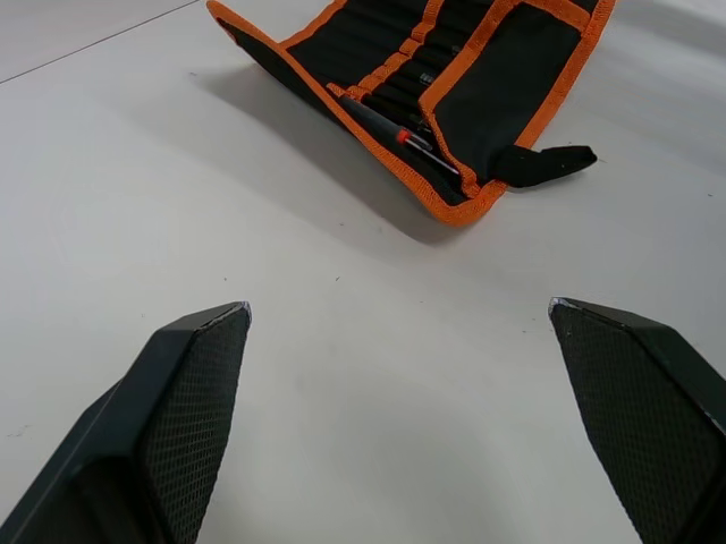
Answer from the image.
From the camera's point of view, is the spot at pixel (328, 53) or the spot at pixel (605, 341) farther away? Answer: The spot at pixel (328, 53).
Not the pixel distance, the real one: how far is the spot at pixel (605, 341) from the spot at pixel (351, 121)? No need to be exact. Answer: 16 centimeters.
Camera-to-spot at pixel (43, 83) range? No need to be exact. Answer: 24 centimeters.
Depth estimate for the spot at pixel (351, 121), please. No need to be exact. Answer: 21 centimeters.
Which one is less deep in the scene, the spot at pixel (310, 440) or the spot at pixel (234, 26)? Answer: The spot at pixel (310, 440).
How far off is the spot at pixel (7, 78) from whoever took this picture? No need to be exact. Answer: 24 centimeters.
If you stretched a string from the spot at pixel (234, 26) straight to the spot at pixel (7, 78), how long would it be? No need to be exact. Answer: 13 centimeters.
